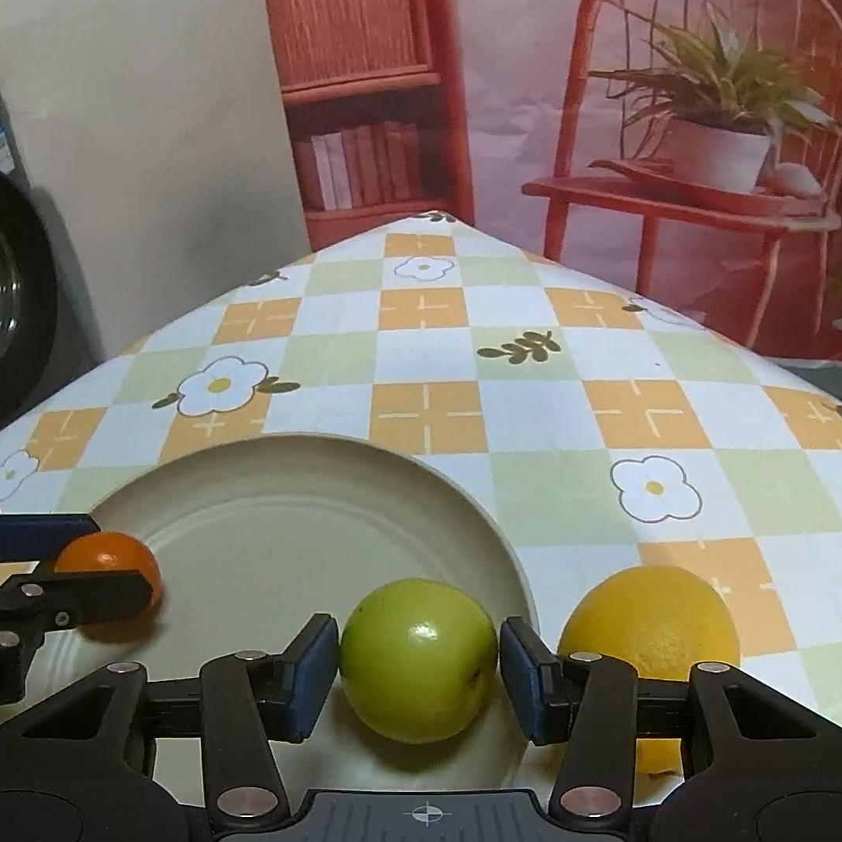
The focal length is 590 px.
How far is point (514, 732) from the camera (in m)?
0.15
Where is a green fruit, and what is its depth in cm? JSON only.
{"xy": [421, 660], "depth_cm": 13.0}
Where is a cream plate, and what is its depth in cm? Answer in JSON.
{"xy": [292, 511], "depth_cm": 23.3}
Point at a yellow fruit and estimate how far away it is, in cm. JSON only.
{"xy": [651, 628], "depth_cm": 14.1}
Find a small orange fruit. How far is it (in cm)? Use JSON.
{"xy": [108, 558], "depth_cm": 18.8}
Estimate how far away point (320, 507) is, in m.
0.23
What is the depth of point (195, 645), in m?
0.20
